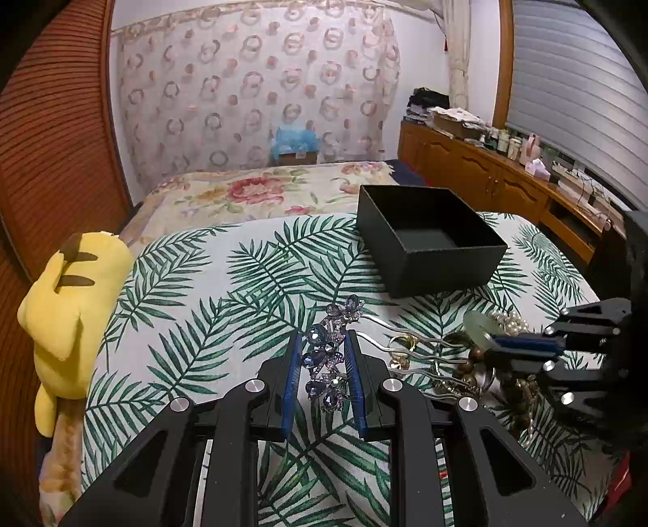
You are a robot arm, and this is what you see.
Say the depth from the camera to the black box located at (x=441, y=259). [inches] 7.6 inches
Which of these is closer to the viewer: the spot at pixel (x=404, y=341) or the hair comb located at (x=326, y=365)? The hair comb located at (x=326, y=365)
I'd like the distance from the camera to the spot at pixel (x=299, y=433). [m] 0.137 metres
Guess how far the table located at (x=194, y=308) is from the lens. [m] 0.208 metres
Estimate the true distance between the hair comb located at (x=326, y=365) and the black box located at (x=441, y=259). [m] 0.134 metres
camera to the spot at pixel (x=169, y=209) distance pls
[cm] 87.2 centimetres
